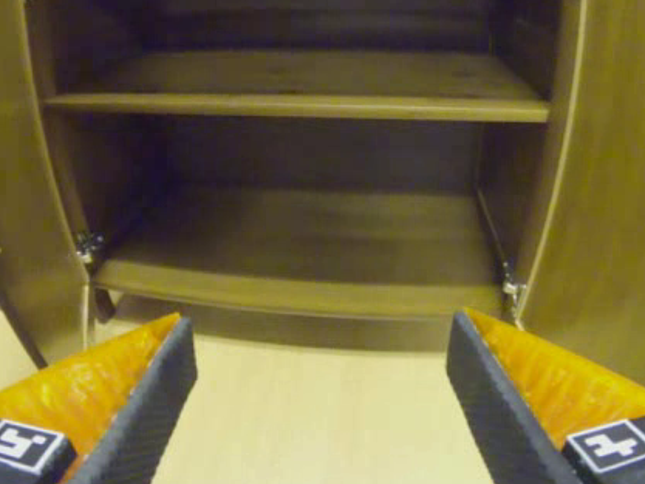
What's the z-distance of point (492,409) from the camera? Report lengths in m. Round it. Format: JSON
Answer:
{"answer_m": 0.12}
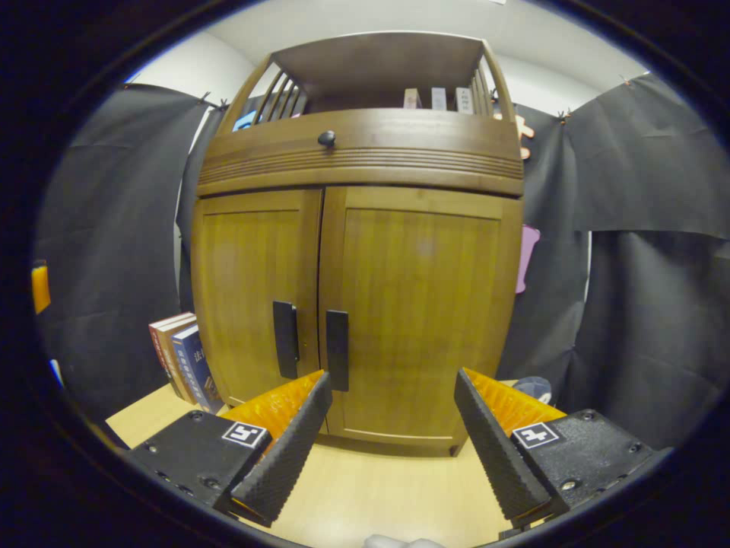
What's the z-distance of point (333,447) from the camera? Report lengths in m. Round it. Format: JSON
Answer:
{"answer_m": 0.43}
